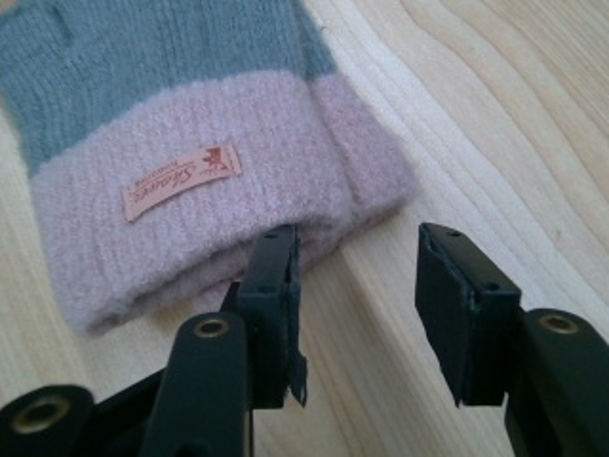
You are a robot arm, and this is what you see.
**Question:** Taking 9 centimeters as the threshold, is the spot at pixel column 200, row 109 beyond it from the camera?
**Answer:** yes

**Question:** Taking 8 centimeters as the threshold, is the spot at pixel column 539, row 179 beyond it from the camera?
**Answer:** yes

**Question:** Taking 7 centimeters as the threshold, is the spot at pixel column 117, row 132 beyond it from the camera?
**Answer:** yes

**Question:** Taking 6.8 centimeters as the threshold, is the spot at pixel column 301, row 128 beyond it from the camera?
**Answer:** yes

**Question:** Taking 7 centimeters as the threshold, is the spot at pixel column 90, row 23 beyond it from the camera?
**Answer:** yes

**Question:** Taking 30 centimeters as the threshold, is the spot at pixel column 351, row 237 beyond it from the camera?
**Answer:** no

